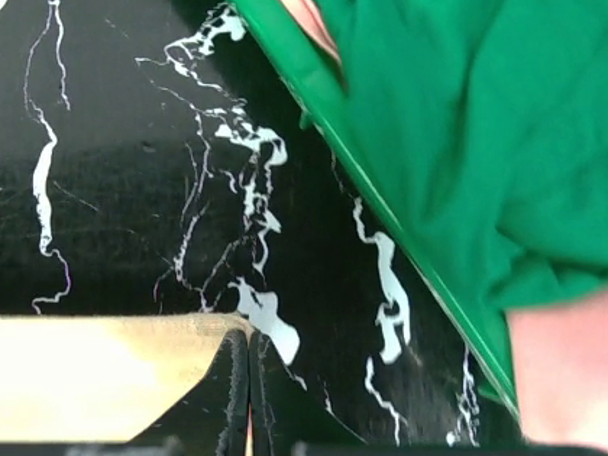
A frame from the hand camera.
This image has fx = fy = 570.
<question>Work out how far pixel [374, 340] is from the camera's viewpoint. Use meters.</question>
<answer>0.232</answer>
<question>Range to pixel [213, 171] (meters)?</question>
<answer>0.239</answer>
<question>Order pixel [384, 345] and pixel [462, 233] by distance to the camera: which is closest?</question>
<answer>pixel [462, 233]</answer>
<question>What's the camera's distance to pixel [296, 172] (meters)?</question>
<answer>0.240</answer>
<question>please estimate depth for pixel [378, 230]
Use meters.</question>
<answer>0.238</answer>
<question>I'd like to know the distance between pixel [462, 233] and pixel [213, 171]. Use meters.</question>
<answer>0.119</answer>
<question>depth of pixel [106, 38]
Use meters.</question>
<answer>0.245</answer>
